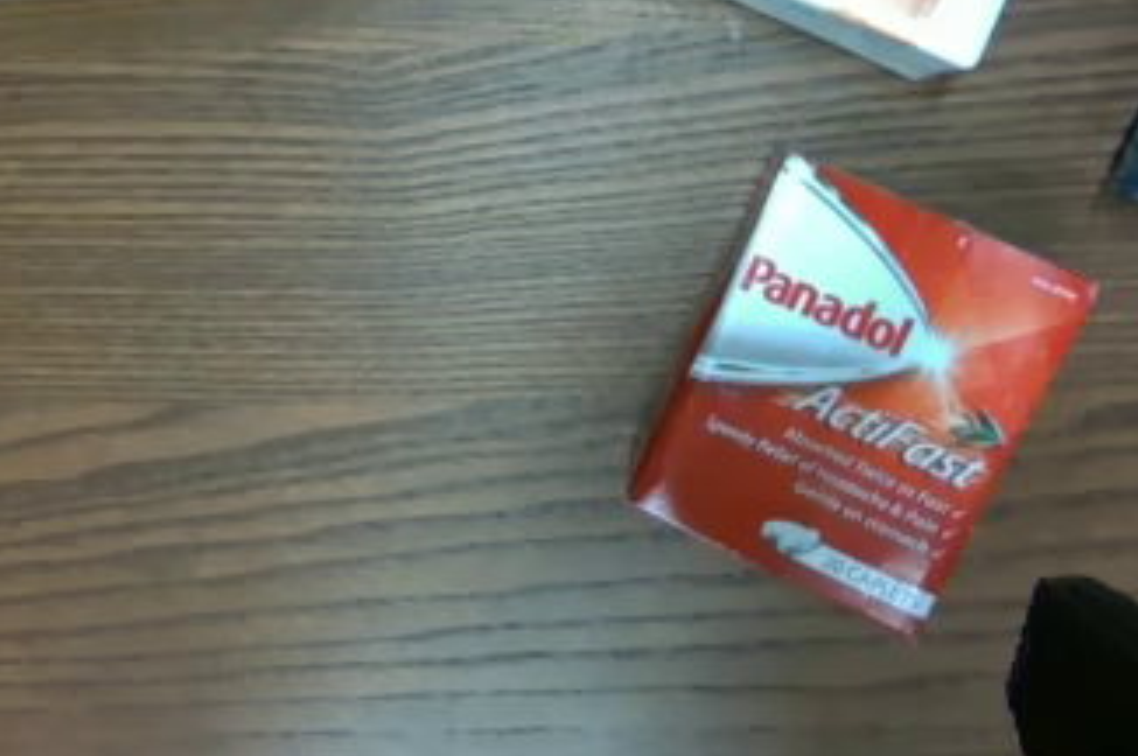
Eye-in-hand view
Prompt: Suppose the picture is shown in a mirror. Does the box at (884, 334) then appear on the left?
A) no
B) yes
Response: B

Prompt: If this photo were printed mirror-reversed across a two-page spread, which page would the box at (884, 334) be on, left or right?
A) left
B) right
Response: A

